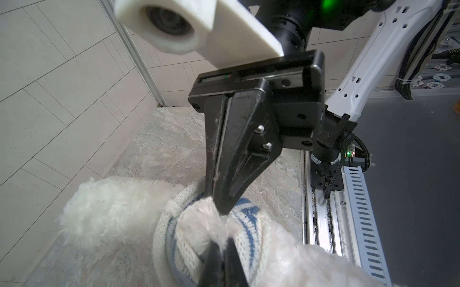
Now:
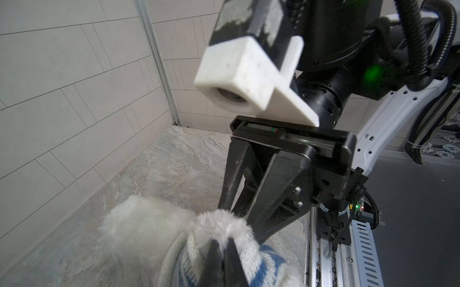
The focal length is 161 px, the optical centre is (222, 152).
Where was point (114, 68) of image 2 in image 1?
[77, 55]
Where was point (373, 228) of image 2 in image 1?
[364, 170]
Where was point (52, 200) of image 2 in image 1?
[53, 204]
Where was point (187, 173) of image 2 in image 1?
[181, 152]
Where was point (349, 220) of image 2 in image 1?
[340, 167]
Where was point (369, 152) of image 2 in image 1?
[356, 96]
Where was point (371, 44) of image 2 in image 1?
moved
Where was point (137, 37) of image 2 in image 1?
[94, 13]
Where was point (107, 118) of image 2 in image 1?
[85, 112]
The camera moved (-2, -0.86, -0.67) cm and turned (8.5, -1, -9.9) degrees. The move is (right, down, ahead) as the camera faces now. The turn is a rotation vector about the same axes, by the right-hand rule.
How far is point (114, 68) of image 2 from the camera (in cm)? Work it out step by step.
In image 1: (77, 55)
Lens distortion: small, but non-square pixels can throw off triangulation
Estimated depth ≈ 61.5 cm
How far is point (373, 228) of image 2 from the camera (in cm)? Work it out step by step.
In image 1: (364, 170)
Lens distortion: small, but non-square pixels can throw off triangulation
Estimated depth ≈ 40.4 cm
